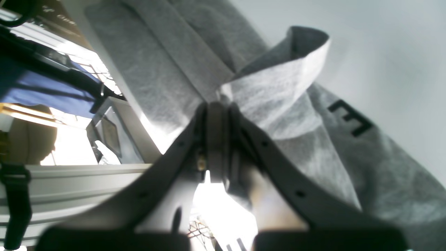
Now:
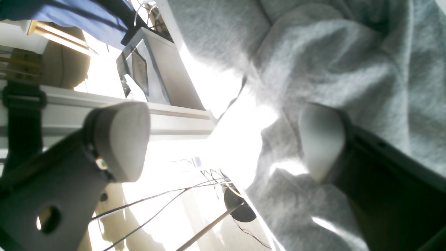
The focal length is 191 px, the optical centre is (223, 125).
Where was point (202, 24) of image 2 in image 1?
[154, 97]
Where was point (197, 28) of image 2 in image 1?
[150, 100]
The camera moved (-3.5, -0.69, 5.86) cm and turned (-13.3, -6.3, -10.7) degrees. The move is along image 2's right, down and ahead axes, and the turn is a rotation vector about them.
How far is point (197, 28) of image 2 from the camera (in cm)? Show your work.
Same point in image 1: (150, 100)
Lens distortion: small
Without the rotation = (150, 100) rotated by (13.3, 6.3, 10.7) degrees = (179, 43)
Shift in x = 179 − 197 = -18 px
Pixels from centre = 179 − 223 = -44 px
Depth = (focal length × move right − pixels from centre × move ahead) ÷ shift = (191 × (-3.5) − (-44) × 5.86) ÷ (-18) = (-668.5 − (-257.84)) ÷ (-18) = -410.66 ÷ (-18) = 22.8 cm
